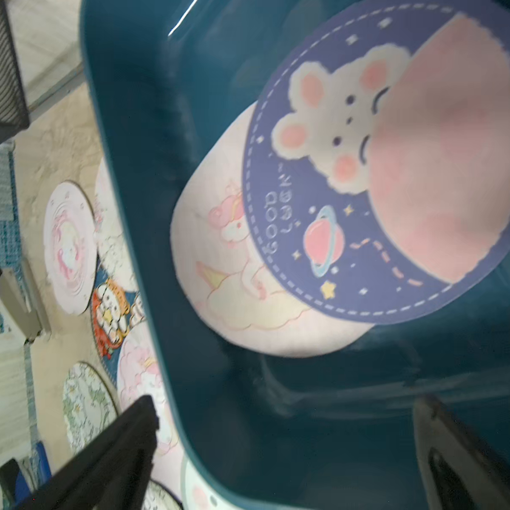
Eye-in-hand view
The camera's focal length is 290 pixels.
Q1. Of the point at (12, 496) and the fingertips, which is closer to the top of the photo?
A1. the fingertips

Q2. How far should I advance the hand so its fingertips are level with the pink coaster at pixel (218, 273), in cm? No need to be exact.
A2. around 13 centimetres

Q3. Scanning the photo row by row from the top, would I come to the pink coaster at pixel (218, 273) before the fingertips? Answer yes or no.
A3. yes

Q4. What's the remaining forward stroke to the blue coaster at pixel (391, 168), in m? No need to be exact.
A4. around 0.10 metres

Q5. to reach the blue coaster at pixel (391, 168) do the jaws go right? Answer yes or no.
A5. yes

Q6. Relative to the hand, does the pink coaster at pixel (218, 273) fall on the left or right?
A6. left

